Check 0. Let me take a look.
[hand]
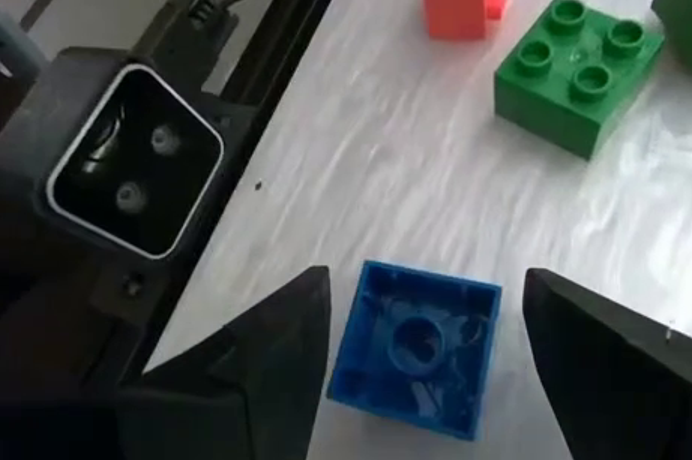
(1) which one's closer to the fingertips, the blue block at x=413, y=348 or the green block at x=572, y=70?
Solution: The blue block.
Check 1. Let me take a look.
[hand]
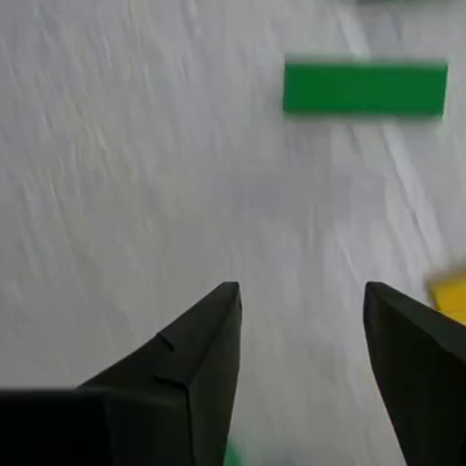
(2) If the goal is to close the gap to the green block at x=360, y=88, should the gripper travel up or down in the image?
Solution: Up.
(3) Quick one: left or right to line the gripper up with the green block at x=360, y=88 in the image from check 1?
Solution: Right.
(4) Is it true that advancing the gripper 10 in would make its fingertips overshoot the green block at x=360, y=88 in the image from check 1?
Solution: Yes.
